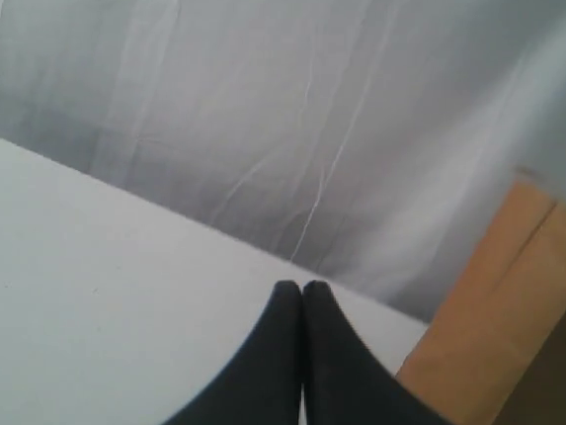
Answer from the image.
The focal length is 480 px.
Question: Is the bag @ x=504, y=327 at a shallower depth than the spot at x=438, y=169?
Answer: yes

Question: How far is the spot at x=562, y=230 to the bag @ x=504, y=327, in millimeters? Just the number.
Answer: 110

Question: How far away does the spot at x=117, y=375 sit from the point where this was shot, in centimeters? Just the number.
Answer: 42.5

